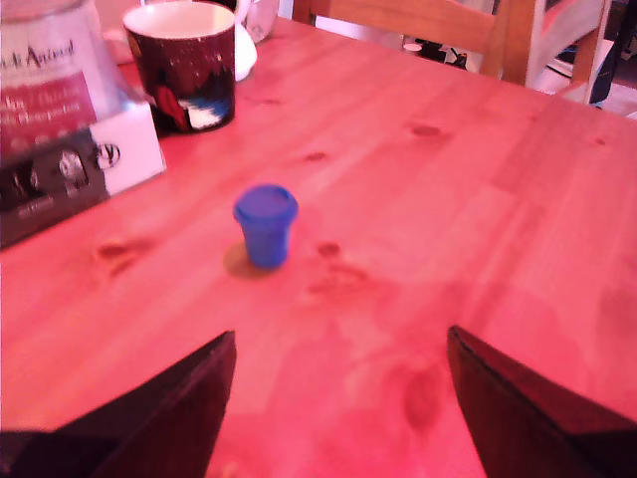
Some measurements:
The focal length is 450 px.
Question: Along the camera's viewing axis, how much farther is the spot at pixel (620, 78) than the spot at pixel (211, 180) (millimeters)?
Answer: ~2195 mm

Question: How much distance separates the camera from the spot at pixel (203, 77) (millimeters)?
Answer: ~340 mm

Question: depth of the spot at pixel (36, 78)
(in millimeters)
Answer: ~236 mm

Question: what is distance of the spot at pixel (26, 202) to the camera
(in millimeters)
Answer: ~260 mm

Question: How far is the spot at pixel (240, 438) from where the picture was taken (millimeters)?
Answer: ~192 mm

